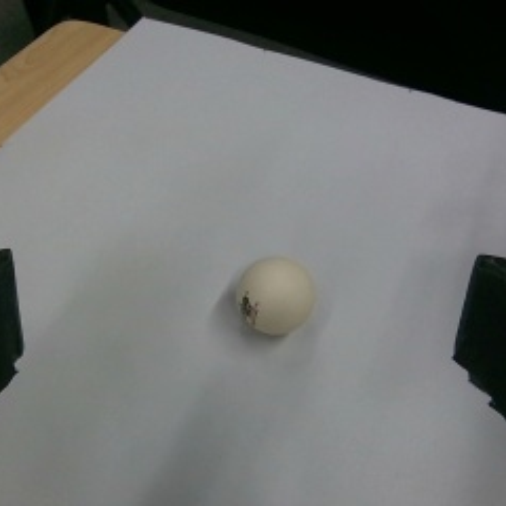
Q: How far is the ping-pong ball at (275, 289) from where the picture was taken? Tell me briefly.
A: From where the picture was taken, the ping-pong ball at (275, 289) is about 8.7 inches away.
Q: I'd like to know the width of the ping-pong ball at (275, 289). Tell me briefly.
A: The ping-pong ball at (275, 289) is roughly 1.5 inches across.
